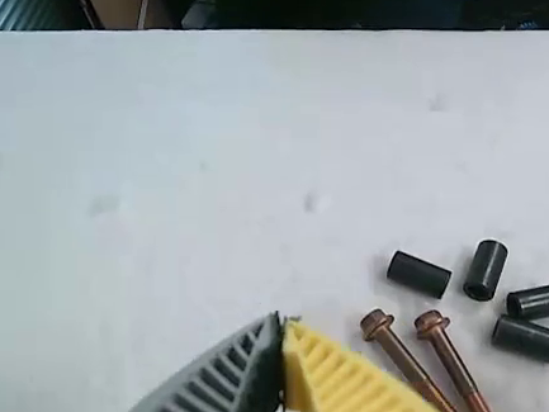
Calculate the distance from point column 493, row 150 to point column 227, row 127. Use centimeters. about 19.6 cm
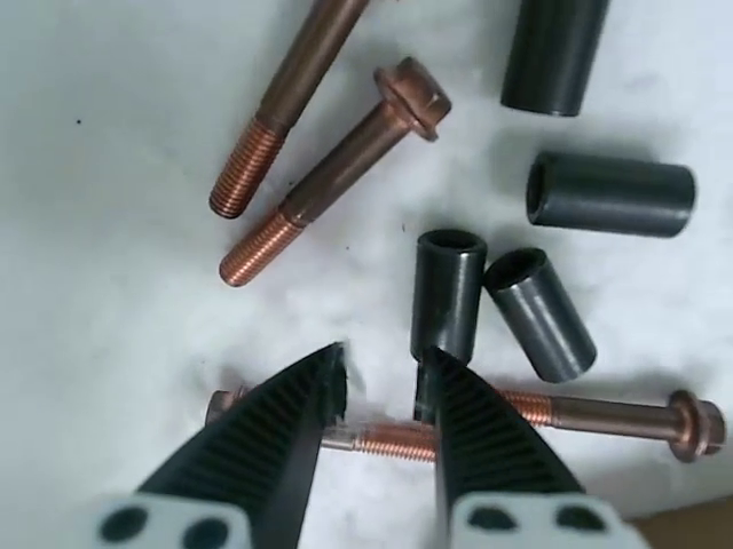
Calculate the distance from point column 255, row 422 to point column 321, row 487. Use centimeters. about 9.5 cm
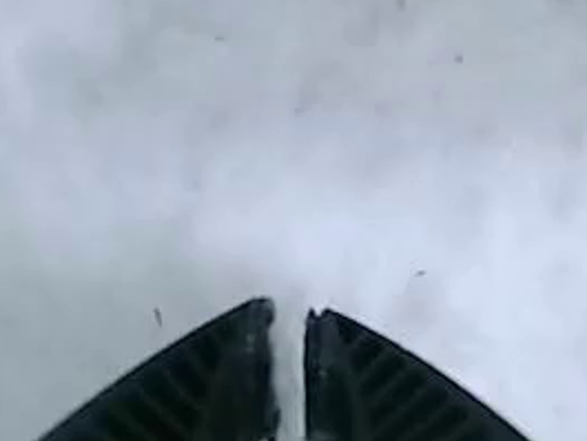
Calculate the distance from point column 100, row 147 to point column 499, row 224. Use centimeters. about 6.7 cm
